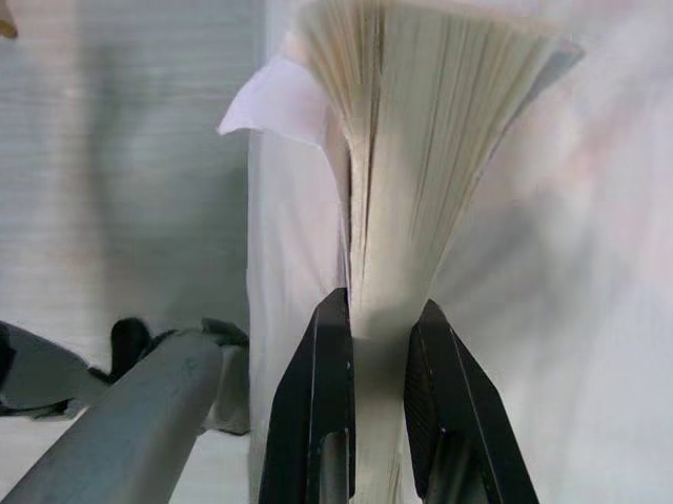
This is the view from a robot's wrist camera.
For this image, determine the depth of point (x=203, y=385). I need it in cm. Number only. 31.5
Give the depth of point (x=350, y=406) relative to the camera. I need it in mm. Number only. 68
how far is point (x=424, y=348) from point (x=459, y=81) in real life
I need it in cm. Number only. 4.4
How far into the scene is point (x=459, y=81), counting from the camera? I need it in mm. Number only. 64
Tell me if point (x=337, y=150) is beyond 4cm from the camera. yes
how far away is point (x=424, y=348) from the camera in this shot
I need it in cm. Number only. 7.4
